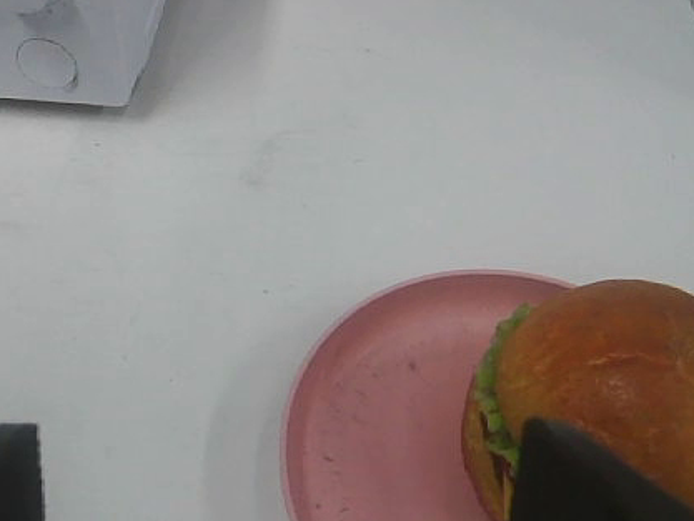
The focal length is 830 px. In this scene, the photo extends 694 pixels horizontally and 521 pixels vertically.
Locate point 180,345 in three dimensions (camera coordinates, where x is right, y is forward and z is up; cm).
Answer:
(-8.5, 42.1, -4.4)

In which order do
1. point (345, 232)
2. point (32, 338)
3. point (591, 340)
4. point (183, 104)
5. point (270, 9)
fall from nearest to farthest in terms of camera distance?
point (591, 340) → point (32, 338) → point (345, 232) → point (183, 104) → point (270, 9)

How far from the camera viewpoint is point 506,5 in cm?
65.7

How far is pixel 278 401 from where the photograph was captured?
40.5cm

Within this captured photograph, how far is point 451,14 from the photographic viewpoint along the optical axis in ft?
2.113

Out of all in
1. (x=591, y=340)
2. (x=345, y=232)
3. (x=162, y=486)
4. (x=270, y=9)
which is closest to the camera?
(x=591, y=340)

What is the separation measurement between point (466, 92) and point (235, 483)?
1.078 feet

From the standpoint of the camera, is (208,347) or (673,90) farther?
(673,90)

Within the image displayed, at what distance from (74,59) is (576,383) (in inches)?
13.44

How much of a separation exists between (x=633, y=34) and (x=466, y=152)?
198mm

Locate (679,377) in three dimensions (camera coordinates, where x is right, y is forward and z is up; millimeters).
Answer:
(119, 311, -42)

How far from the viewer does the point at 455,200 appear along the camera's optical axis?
50.9 cm

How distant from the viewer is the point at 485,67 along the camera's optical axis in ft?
1.978

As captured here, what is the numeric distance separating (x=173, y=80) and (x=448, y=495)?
0.336m

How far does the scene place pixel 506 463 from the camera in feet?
1.108

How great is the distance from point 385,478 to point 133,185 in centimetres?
23.4

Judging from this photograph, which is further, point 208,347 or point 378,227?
point 378,227

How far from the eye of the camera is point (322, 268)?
1.521 ft

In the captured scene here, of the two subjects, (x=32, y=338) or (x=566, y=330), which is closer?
(x=566, y=330)

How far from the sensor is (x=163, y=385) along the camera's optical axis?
40.4cm

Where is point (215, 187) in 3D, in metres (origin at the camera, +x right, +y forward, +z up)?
(-0.080, 0.498, 0.044)

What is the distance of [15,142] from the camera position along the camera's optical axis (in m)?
0.510

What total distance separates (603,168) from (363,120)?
6.05 inches
